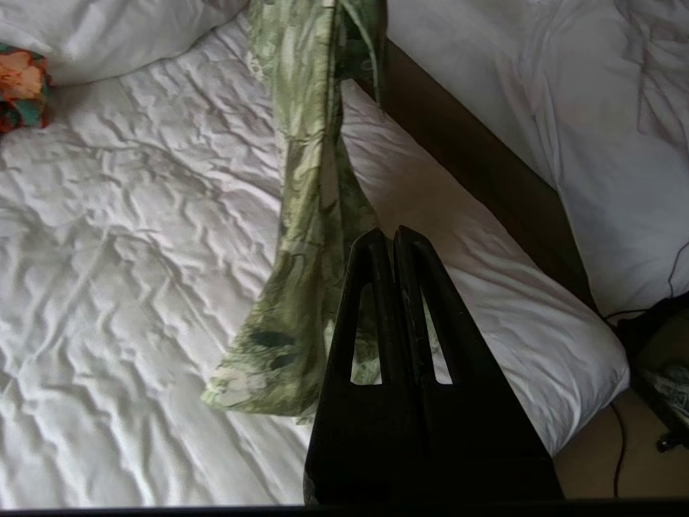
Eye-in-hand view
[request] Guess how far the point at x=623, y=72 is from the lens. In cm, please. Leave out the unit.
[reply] 116.5
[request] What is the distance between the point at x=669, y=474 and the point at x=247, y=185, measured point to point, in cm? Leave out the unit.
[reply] 141.0
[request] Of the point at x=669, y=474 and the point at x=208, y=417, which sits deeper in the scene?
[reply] point at x=669, y=474
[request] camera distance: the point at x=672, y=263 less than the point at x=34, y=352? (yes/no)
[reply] no
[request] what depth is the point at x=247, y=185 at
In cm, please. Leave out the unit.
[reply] 83.2
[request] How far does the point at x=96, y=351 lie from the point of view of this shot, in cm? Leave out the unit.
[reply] 62.7
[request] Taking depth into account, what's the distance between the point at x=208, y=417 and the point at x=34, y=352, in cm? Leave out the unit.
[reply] 24.7
